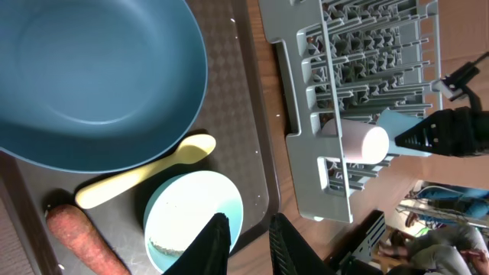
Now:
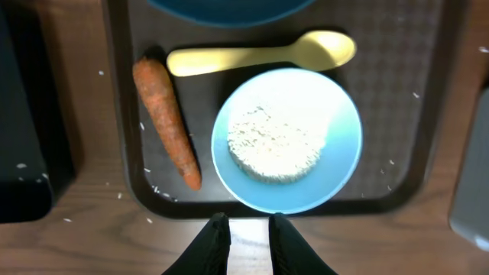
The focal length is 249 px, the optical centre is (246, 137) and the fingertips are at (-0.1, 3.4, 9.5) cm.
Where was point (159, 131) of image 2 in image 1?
[89, 263]
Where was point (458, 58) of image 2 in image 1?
[268, 125]
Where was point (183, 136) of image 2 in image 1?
[111, 254]
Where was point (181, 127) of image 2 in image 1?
[106, 248]
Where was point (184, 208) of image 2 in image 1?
out of view
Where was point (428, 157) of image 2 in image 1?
[276, 184]
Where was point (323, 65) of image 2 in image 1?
[200, 156]
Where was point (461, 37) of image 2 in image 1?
[266, 114]
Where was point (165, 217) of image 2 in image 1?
out of view
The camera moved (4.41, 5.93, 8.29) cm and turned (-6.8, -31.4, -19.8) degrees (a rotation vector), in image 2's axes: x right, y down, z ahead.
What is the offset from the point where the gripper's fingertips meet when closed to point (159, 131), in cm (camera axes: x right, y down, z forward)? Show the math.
Same point in image 1: (89, 263)
Lens distortion: small
Corrected for the turn = (89, 263) rotated by (6.8, 31.4, 19.8) degrees = (222, 183)
Shift in x = 222 - 159 = 63 px
Pixels from centre = 222 - 246 = -24 px
Depth = (focal length · move right - pixels from centre · move ahead) / shift = (249 · 4.41 - (-24) · 8.29) / 63 = (1098.09 - (-198.96)) / 63 = 1297.05 / 63 = 20.6 cm
Right of the camera = (x - centre x) · depth / focal length = (159 - 246) · 20.6 / 249 = -7.2 cm
Down from the camera = (y - centre y) · depth / focal length = (131 - 137) · 20.6 / 249 = -0.5 cm
From the fingertips = (right, down, depth) - fingertips = (-7.2, -0.5, 20.6) - (-0.1, 3.4, 9.5) = (-7.1, -3.9, 11.1) cm
Is that point where the fingertips would close? no
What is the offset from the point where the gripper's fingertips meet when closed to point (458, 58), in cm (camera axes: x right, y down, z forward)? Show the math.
Same point in image 1: (268, 125)
Lens distortion: small
Corrected for the turn = (268, 125) rotated by (6.8, 31.4, 19.8) degrees = (438, 127)
Shift in y = 127 - 58 = 69 px
Pixels from centre = 127 - 137 = -10 px
Depth = (focal length · move down - pixels from centre · move ahead) / shift = (249 · 5.93 - (-10) · 8.29) / 69 = (1476.57 - (-82.9)) / 69 = 1559.47 / 69 = 22.6 cm
Right of the camera ≈ 19.5 cm
Down from the camera ≈ -7.3 cm
From the fingertips = (right, down, depth) - fingertips = (19.5, -7.3, 22.6) - (-0.1, 3.4, 9.5) = (19.6, -10.7, 13.1) cm
Is that point where the fingertips would close? no
